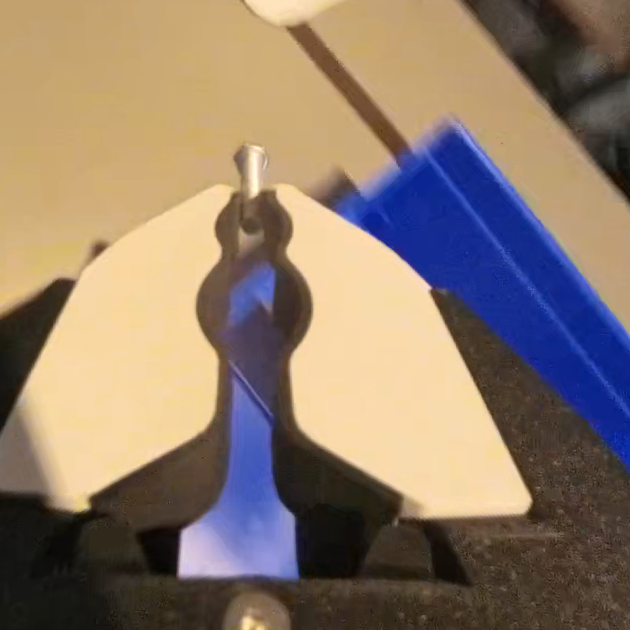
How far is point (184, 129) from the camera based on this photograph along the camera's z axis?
32.7cm

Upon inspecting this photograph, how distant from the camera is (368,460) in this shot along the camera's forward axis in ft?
0.232

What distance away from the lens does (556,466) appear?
0.239ft

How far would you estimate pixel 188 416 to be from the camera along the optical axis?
72 millimetres

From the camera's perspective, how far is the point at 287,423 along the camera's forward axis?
7.4 cm

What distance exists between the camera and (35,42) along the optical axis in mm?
290

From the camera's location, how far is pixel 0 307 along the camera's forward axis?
26.5cm
